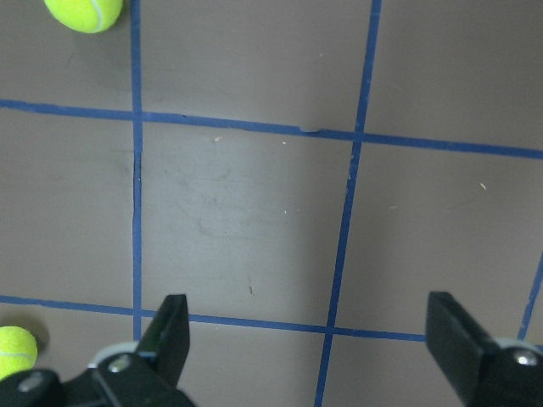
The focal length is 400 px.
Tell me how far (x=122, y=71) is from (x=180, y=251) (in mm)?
206

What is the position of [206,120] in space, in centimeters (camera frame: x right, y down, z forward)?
(-7.7, -8.7, 42.5)

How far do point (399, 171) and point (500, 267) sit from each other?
6.80 inches

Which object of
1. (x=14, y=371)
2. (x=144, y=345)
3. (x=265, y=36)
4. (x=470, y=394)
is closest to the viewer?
(x=470, y=394)

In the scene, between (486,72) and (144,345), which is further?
(486,72)

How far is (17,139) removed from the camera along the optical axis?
432 mm

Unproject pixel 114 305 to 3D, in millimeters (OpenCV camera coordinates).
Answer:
(-201, 127, 486)

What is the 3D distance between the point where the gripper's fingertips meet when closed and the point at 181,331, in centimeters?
5.1

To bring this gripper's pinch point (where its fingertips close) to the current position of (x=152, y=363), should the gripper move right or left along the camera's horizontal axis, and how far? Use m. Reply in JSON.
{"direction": "left", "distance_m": 0.046}

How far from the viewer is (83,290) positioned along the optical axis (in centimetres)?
48.0

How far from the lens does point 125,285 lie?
1.568 feet

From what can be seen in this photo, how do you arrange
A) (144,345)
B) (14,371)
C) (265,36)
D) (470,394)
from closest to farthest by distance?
1. (470,394)
2. (144,345)
3. (265,36)
4. (14,371)

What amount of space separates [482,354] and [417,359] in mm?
444

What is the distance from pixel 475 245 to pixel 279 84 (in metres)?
0.290

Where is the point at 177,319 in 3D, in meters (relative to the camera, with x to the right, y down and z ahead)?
(-0.033, 0.038, 0.129)

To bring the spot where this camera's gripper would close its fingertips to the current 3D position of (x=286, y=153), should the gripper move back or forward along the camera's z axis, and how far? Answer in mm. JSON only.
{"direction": "forward", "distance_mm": 275}

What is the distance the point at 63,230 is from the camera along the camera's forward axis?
1.509 feet

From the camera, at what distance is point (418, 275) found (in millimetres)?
472

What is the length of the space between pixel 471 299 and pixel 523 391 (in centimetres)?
44.2

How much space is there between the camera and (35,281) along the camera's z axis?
1.568ft

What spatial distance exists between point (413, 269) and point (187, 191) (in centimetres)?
27.8

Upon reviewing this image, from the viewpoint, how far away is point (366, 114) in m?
0.422

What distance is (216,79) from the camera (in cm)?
41.4

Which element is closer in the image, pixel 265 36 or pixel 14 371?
pixel 265 36

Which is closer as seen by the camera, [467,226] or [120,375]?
[120,375]

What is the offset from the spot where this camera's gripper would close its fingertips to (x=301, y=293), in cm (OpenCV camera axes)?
(1.6, 7.2, 32.0)

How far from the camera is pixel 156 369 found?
108 mm
